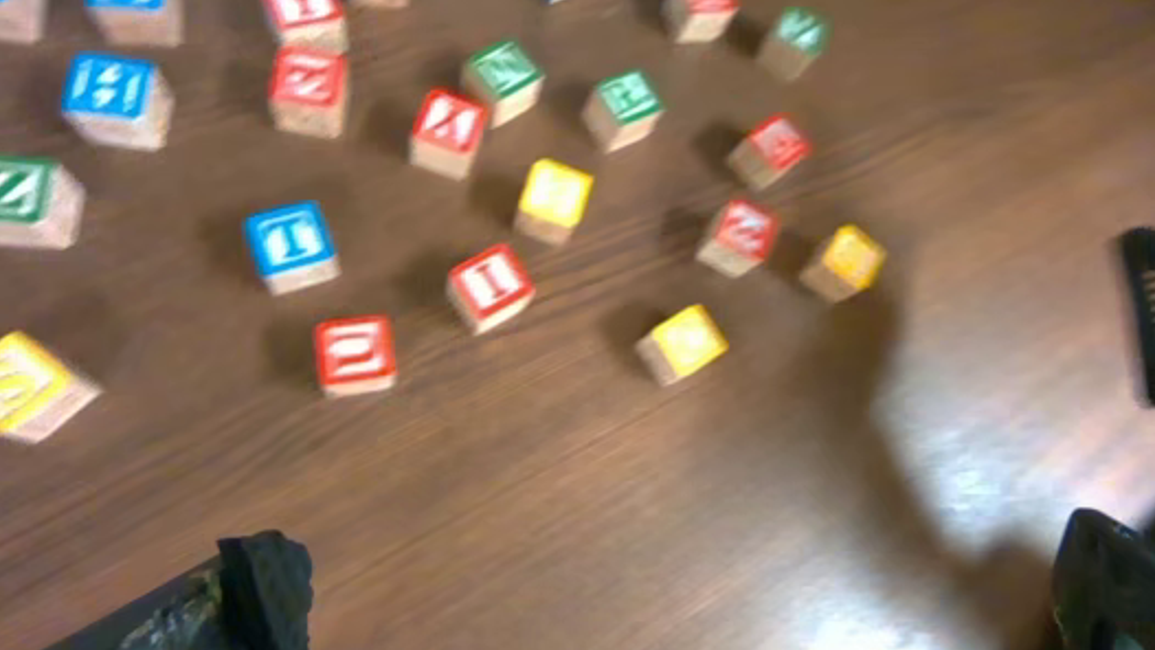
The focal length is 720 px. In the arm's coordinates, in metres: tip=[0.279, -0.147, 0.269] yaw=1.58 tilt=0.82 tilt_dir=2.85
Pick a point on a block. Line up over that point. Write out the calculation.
Block: at (119, 102)
Where the gripper would land: (480, 553)
Offset right in the image ~ -0.181 m
Offset up in the image ~ 0.195 m
Image right, in the arm's axes = (cos(yaw), sin(yaw)) = (cos(1.58), sin(1.58)) = (-0.009, 1.000)
Image up, in the arm's axes = (-sin(yaw), cos(yaw)) = (-1.000, -0.009)
Move = offset right * image right + offset up * image up = -0.181 * (-0.009, 1.000) + 0.195 * (-1.000, -0.009) = (-0.193, -0.183) m
Target = tip + move = (0.279, -0.147) + (-0.193, -0.183) = (0.086, -0.330) m
Length of the move = sqrt((-0.193)**2 + (-0.183)**2) = 0.266 m
Lined up before the move (within 0.02 m)? 0.266 >= 0.02, so no
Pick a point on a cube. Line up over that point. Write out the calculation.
Cube: at (290, 240)
Where the gripper would land: (480, 553)
Offset right in the image ~ -0.101 m
Offset up in the image ~ 0.138 m
Image right, in the arm's axes = (cos(yaw), sin(yaw)) = (cos(1.58), sin(1.58)) = (-0.009, 1.000)
Image up, in the arm's axes = (-sin(yaw), cos(yaw)) = (-1.000, -0.009)
Move = offset right * image right + offset up * image up = -0.101 * (-0.009, 1.000) + 0.138 * (-1.000, -0.009) = (-0.137, -0.102) m
Target = tip + move = (0.279, -0.147) + (-0.137, -0.102) = (0.142, -0.249) m
Length of the move = sqrt((-0.137)**2 + (-0.102)**2) = 0.171 m
Lined up before the move (within 0.02 m)? 0.171 >= 0.02, so no
